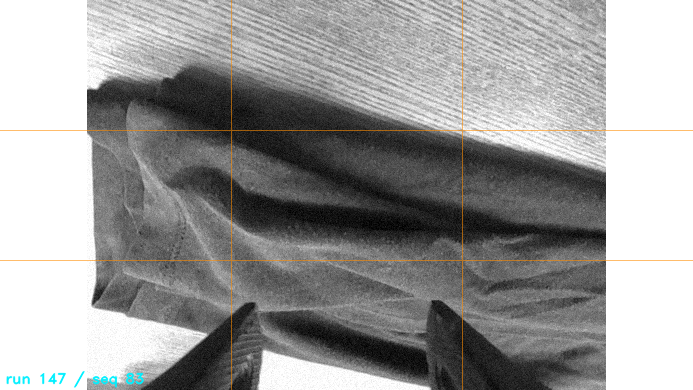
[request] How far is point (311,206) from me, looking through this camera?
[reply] Approximately 15.7 centimeters
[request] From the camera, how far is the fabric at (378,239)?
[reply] Approximately 15.9 centimeters
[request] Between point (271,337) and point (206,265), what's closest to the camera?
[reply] Point (206,265)
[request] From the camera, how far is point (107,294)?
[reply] Approximately 18.2 centimeters
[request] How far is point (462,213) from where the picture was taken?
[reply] Approximately 17.4 centimeters
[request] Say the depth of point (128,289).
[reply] Approximately 18.4 centimeters
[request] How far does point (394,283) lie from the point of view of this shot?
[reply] Approximately 17.3 centimeters
